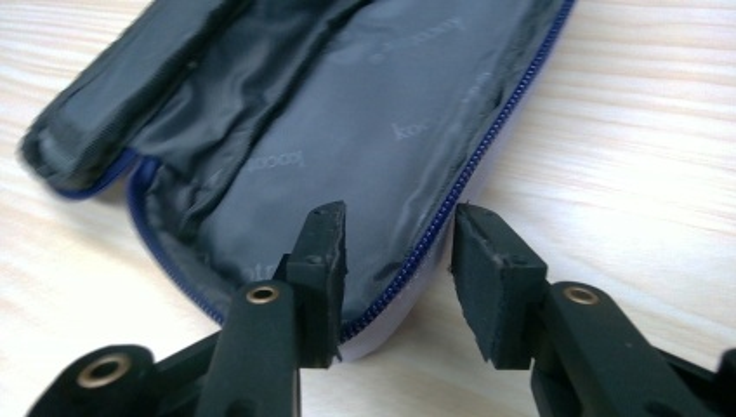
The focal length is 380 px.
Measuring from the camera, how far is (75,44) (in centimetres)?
23.9

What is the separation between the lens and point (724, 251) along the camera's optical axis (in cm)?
12.1

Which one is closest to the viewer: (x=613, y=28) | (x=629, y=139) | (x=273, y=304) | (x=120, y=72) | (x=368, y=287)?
(x=273, y=304)

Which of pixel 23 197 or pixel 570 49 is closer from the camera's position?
pixel 570 49

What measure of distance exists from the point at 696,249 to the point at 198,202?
18.9 centimetres

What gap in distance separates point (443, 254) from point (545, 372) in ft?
0.185

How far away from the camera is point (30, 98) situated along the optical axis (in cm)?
22.4

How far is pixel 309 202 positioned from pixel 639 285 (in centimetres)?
12.1

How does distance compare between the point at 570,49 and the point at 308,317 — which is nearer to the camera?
the point at 308,317

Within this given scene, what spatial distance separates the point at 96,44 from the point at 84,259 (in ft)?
0.487

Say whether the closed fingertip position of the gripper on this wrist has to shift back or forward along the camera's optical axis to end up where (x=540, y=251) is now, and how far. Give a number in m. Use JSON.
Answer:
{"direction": "forward", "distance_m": 0.020}

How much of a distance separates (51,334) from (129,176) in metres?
0.074

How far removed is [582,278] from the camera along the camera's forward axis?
0.126 meters

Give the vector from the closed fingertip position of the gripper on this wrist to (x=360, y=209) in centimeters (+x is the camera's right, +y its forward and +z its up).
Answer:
(-1.2, 3.5, 0.6)

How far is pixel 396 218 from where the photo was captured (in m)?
0.138

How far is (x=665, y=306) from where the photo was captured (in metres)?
0.118

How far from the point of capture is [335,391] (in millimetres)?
126

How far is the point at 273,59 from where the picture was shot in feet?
0.624

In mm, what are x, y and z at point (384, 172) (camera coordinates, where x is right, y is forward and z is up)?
(7, 154, 14)

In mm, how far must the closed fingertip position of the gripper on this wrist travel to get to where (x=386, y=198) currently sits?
35

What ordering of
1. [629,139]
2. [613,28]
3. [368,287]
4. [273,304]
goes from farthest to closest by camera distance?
[613,28], [629,139], [368,287], [273,304]

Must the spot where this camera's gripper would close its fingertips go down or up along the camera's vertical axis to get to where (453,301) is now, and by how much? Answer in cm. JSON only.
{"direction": "down", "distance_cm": 2.6}

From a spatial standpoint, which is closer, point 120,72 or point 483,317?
point 483,317

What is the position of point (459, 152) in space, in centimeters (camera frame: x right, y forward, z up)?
(3.5, 14.4, 2.1)

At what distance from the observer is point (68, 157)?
170 mm

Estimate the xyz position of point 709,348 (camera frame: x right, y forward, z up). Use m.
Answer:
(0.102, 0.112, -0.042)

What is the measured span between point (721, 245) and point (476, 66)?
0.360ft
